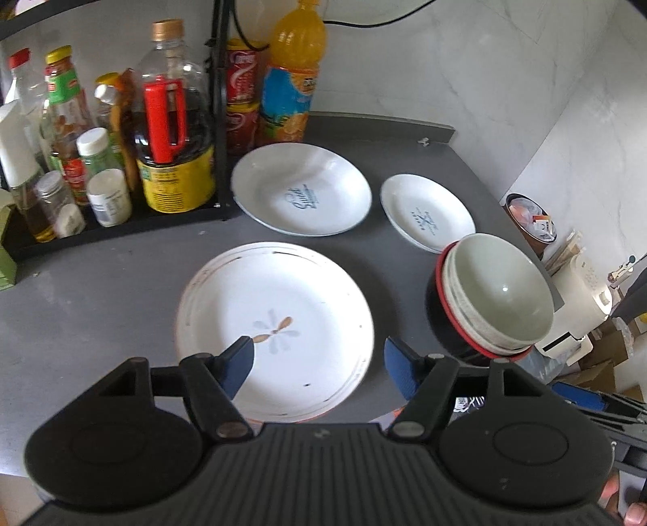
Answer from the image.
The flower plate at pixel [283, 324] has a depth from the camera of 32 cm.
From where the picture was taken, the pale marbled wall at pixel [465, 73] is about 52 cm away.
The 3D distance between the black rack at pixel [220, 101] and the pale marbled wall at pixel [465, 73] comes to 58 cm.
The large white plate at pixel [301, 188] and the orange juice bottle at pixel [293, 73] differ in depth, and the closer of them is the orange juice bottle.
Comparing the black rack at pixel [220, 101] and the small white plate at pixel [425, 211], the smaller distance from the camera belongs to the black rack.
The depth at pixel [231, 76] is 35 cm.
Between pixel [273, 153] and pixel [125, 261], the nearer to the camera turns out to be pixel [125, 261].
